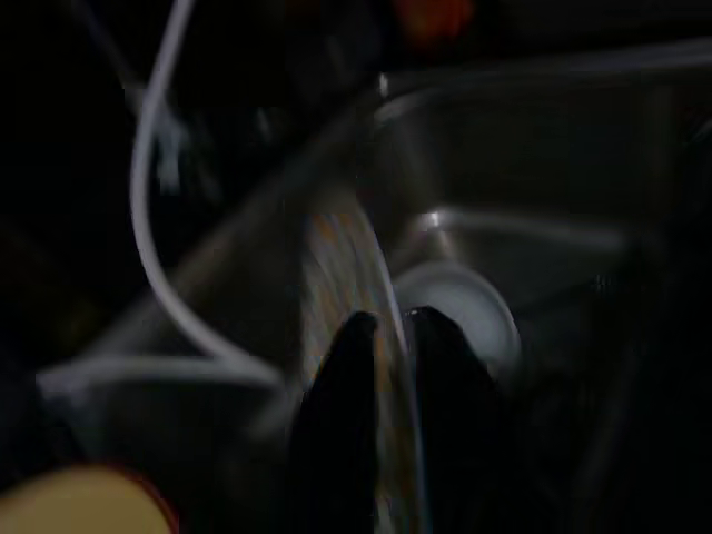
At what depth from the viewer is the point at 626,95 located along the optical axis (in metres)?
0.420

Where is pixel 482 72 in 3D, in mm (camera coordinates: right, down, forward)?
(134, -211, 492)

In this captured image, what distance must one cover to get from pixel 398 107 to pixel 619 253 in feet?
1.002

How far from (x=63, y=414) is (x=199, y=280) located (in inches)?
6.00

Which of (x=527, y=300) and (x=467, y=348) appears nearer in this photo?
(x=467, y=348)

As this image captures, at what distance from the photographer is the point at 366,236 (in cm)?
16.5

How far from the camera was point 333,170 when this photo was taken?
0.531 meters

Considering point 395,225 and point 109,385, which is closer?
point 109,385

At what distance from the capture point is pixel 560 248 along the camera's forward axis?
1.769 feet

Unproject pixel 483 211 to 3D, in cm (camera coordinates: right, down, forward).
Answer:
(17.0, -7.5, 62.0)

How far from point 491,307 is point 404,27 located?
14.56 inches

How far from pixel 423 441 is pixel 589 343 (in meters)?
0.432

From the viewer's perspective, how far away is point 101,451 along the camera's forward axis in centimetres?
36.2

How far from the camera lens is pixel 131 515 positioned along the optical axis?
25.2 centimetres

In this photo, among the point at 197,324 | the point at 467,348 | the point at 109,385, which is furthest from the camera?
the point at 109,385

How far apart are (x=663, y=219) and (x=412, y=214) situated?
29.8 centimetres

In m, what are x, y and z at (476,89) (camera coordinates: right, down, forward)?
(0.132, -0.199, 0.507)

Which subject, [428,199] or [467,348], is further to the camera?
[428,199]

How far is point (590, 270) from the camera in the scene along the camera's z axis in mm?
500

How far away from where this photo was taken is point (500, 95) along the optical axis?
1.627 feet

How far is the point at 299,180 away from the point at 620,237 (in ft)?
1.198

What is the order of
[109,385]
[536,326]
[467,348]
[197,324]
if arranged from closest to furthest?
[467,348], [197,324], [109,385], [536,326]

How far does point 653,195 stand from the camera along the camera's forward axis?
17.87 inches
